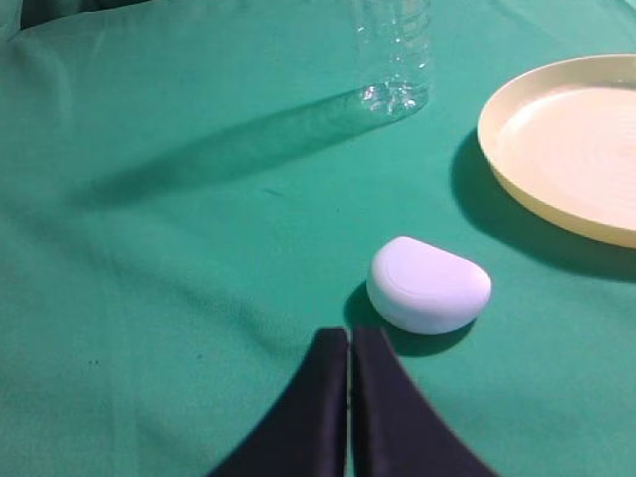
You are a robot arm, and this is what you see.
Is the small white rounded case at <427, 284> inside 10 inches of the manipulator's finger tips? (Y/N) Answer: Y
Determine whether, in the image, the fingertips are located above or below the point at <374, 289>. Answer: below
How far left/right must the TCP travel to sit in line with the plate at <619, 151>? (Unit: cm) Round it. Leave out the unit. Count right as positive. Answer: 16
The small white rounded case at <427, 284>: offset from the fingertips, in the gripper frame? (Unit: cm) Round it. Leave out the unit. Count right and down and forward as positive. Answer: 4, 5, 14
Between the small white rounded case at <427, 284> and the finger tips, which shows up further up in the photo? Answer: the small white rounded case at <427, 284>
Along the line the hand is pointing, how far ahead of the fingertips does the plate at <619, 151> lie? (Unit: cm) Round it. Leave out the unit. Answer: 25
